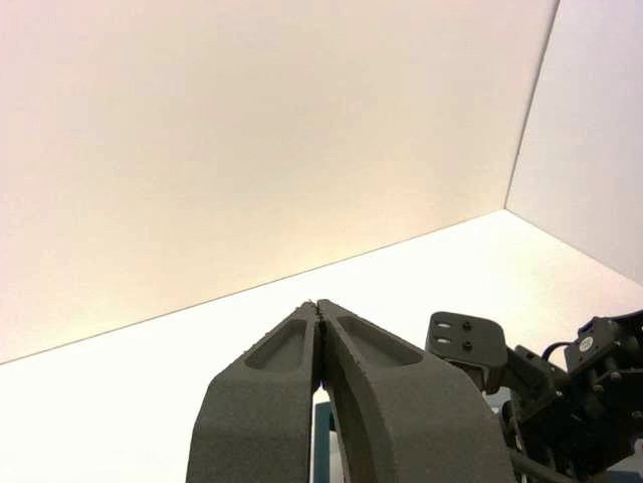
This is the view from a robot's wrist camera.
Comparing the point at (189, 215) with the point at (73, 133), the nearer to the camera is the point at (73, 133).
In camera coordinates, the point at (97, 104) has a depth of 17 inches.
Of the point at (547, 230) and the point at (83, 59), the shallower in depth is the point at (83, 59).
